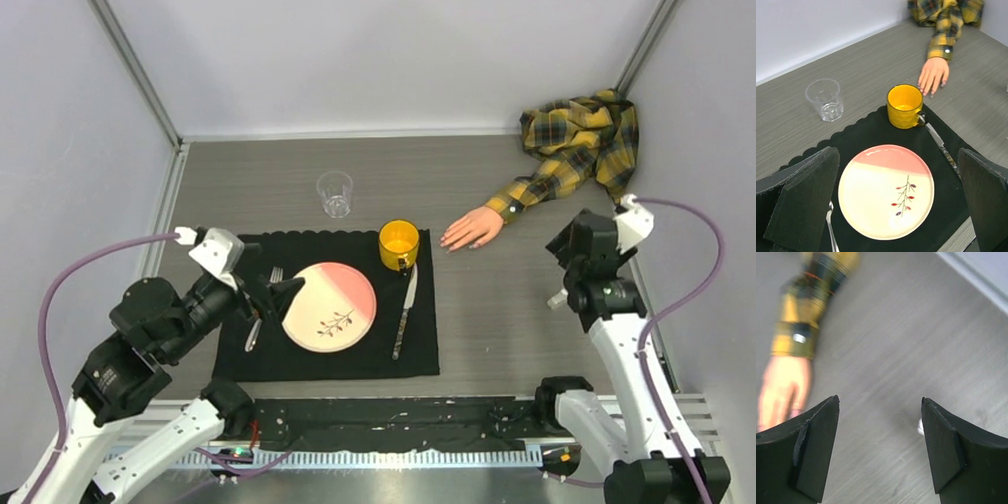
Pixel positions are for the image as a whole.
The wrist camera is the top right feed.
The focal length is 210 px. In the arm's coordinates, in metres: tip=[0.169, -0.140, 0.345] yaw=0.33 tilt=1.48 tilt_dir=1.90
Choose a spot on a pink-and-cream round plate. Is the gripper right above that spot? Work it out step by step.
Pink-and-cream round plate: pixel (886, 192)
Where the gripper would land: (895, 226)
Offset right in the picture ≈ -0.022 m
Offset up in the picture ≈ 0.070 m
Picture right, in the arm's axes = (cos(yaw), sin(yaw)) = (cos(0.33), sin(0.33)) = (0.946, 0.324)
Picture up, in the arm's axes = (-sin(yaw), cos(yaw)) = (-0.324, 0.946)
Move = offset right * picture right + offset up * picture up = -0.022 * (0.946, 0.324) + 0.070 * (-0.324, 0.946) = (-0.043, 0.059) m
New position = tip + move = (0.169, -0.140) + (-0.043, 0.059) = (0.126, -0.081) m
Length of the move = sqrt((-0.043)^2 + 0.059^2) = 0.073 m
Lined up (within 0.02 m)? 0.073 >= 0.02, so no
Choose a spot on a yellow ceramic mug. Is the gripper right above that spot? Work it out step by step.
Yellow ceramic mug: pixel (905, 106)
Where the gripper would land: (895, 226)
Offset right in the picture ≈ 0.022 m
Offset up in the picture ≈ 0.306 m
Picture right, in the arm's axes = (cos(yaw), sin(yaw)) = (cos(0.33), sin(0.33)) = (0.946, 0.324)
Picture up, in the arm's axes = (-sin(yaw), cos(yaw)) = (-0.324, 0.946)
Move = offset right * picture right + offset up * picture up = 0.022 * (0.946, 0.324) + 0.306 * (-0.324, 0.946) = (-0.078, 0.297) m
New position = tip + move = (0.169, -0.140) + (-0.078, 0.297) = (0.091, 0.157) m
Length of the move = sqrt((-0.078)^2 + 0.297^2) = 0.307 m
Lined up (within 0.02 m)? 0.307 >= 0.02, so no
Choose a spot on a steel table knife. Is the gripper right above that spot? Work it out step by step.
Steel table knife: pixel (941, 147)
Where the gripper would land: (895, 226)
Offset right in the picture ≈ 0.112 m
Offset up in the picture ≈ 0.180 m
Picture right, in the arm's axes = (cos(yaw), sin(yaw)) = (cos(0.33), sin(0.33)) = (0.946, 0.324)
Picture up, in the arm's axes = (-sin(yaw), cos(yaw)) = (-0.324, 0.946)
Move = offset right * picture right + offset up * picture up = 0.112 * (0.946, 0.324) + 0.180 * (-0.324, 0.946) = (0.048, 0.207) m
New position = tip + move = (0.169, -0.140) + (0.048, 0.207) = (0.217, 0.067) m
Length of the move = sqrt(0.048^2 + 0.207^2) = 0.212 m
Lined up (within 0.02 m)? 0.212 >= 0.02, so no
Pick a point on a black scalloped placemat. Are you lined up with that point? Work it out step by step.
Black scalloped placemat: pixel (866, 131)
Where the gripper would land: (895, 226)
Offset right in the picture ≈ -0.080 m
Offset up in the picture ≈ 0.228 m
Picture right, in the arm's axes = (cos(yaw), sin(yaw)) = (cos(0.33), sin(0.33)) = (0.946, 0.324)
Picture up, in the arm's axes = (-sin(yaw), cos(yaw)) = (-0.324, 0.946)
Move = offset right * picture right + offset up * picture up = -0.080 * (0.946, 0.324) + 0.228 * (-0.324, 0.946) = (-0.150, 0.190) m
New position = tip + move = (0.169, -0.140) + (-0.150, 0.190) = (0.019, 0.050) m
Length of the move = sqrt((-0.150)^2 + 0.190^2) = 0.242 m
Lined up (within 0.02 m)? 0.242 >= 0.02, so no
